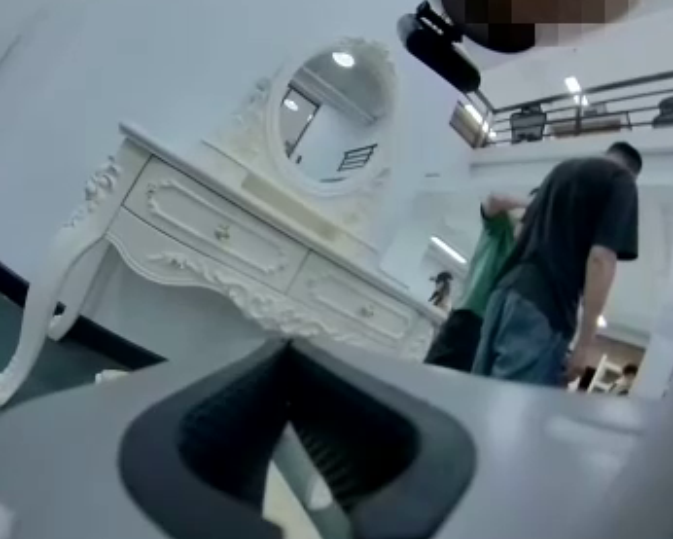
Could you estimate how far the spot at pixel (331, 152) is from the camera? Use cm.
Roughly 105.8 cm.
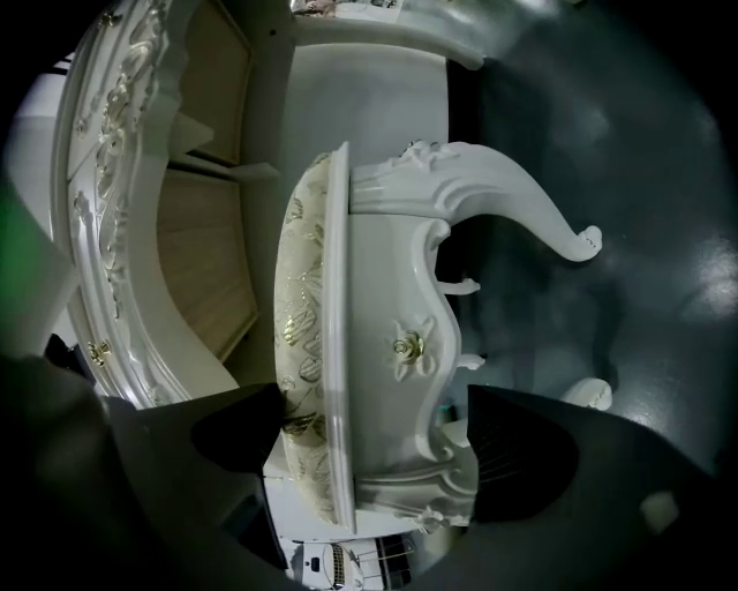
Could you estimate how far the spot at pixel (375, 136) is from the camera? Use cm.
Roughly 33.8 cm.
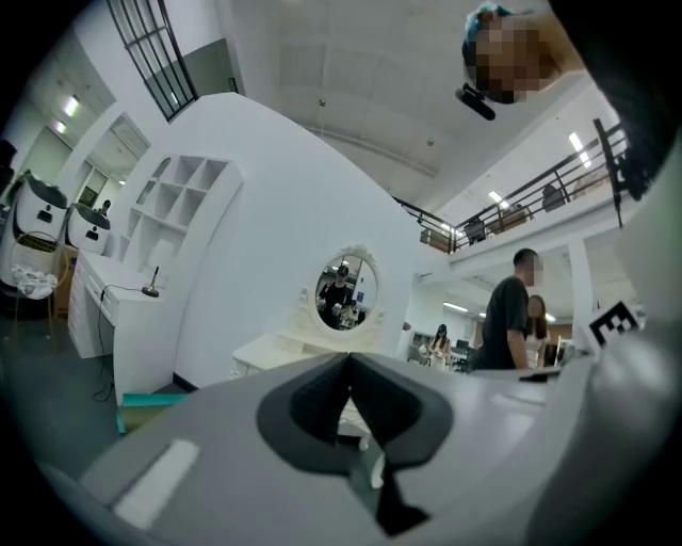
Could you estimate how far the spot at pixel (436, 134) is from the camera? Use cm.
Roughly 328.5 cm.
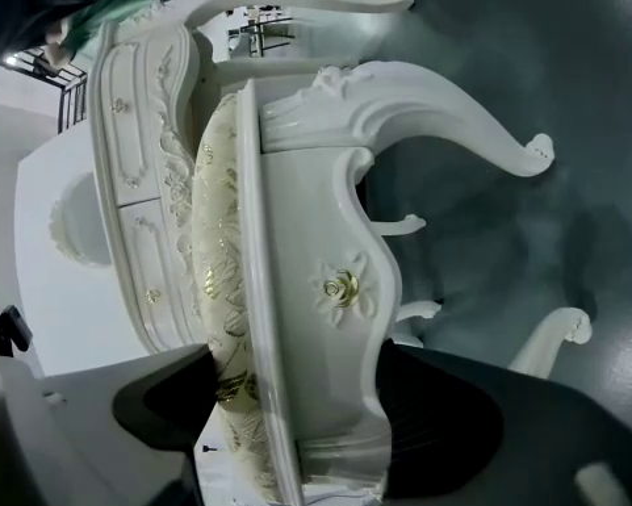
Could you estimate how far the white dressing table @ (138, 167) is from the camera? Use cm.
Roughly 27.9 cm.
